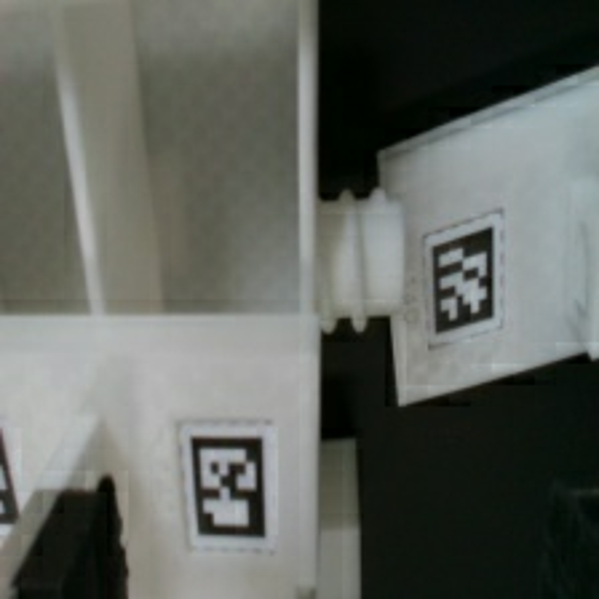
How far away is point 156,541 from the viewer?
0.405 feet

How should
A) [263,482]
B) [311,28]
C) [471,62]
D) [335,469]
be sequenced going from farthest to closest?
[335,469] > [471,62] > [263,482] > [311,28]

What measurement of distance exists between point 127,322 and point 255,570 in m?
0.054

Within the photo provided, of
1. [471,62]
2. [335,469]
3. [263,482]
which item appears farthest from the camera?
[335,469]

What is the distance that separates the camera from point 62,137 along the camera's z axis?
0.500ft

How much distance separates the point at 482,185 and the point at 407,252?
0.027 m

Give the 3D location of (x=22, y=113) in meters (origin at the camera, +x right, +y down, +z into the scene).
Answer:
(-0.100, -0.036, 0.151)

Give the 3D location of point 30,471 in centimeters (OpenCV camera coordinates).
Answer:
(-7.7, 2.8, 12.0)

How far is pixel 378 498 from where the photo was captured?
0.188 m

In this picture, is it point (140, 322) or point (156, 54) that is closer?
point (140, 322)

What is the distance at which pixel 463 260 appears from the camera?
146 millimetres

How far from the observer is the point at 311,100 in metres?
0.100

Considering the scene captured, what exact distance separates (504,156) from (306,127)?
0.241 feet

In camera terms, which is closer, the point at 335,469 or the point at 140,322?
the point at 140,322

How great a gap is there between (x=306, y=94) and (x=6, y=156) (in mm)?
123

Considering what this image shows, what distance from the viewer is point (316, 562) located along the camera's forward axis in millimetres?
123

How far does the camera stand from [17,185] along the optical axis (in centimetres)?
15.8

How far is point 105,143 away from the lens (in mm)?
123

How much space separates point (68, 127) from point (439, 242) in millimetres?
114

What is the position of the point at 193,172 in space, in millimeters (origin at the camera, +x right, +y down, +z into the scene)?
(-40, -25, 153)

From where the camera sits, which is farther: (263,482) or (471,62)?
(471,62)

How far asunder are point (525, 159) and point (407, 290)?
4.4 cm

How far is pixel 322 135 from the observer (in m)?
0.148
